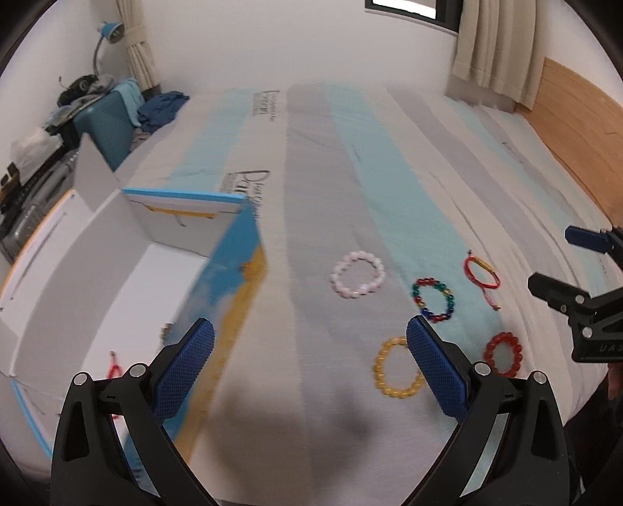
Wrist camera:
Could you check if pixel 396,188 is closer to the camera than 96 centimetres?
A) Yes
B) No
A)
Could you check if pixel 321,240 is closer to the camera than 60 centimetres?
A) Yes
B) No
A)
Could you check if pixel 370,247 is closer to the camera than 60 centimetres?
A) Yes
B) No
A)
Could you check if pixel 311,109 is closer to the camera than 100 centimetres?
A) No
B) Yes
B)
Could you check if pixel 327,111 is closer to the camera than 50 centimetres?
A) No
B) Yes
A)
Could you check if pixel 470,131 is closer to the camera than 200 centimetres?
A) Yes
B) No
A)
